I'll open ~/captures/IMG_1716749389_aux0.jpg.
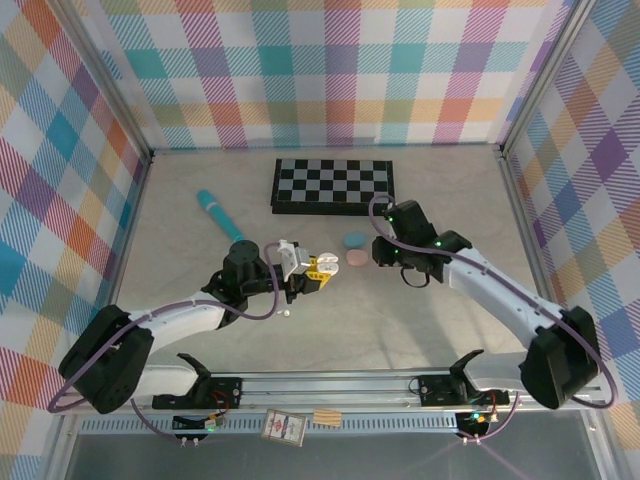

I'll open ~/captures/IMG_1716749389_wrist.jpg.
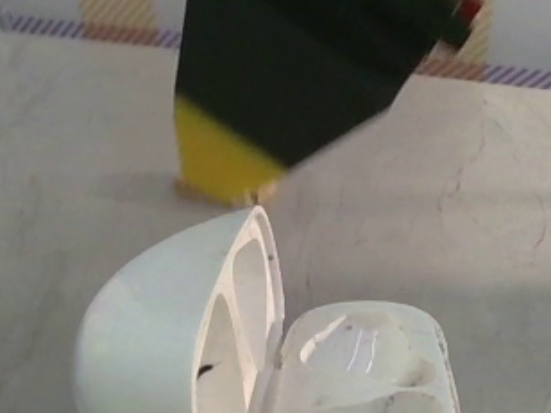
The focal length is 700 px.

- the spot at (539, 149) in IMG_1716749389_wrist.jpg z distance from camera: 51.3 cm
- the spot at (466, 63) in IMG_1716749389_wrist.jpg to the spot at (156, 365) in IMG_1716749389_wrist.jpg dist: 67.3 cm
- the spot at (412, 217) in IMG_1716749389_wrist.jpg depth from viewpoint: 44.5 cm
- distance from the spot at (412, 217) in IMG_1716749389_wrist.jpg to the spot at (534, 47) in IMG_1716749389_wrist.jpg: 31.0 cm
